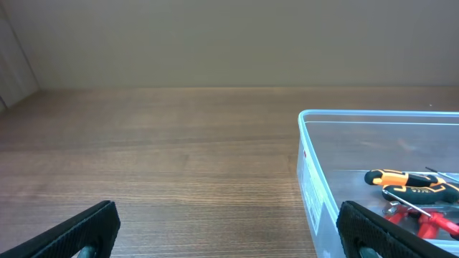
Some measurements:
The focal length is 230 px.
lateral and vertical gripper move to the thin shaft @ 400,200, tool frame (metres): right: 0.199; down: 0.119
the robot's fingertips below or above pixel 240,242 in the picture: above
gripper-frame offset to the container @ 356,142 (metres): right: 0.174; down: 0.083; forward: 0.208
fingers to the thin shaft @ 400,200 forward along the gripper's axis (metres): 0.134
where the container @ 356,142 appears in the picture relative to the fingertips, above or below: above
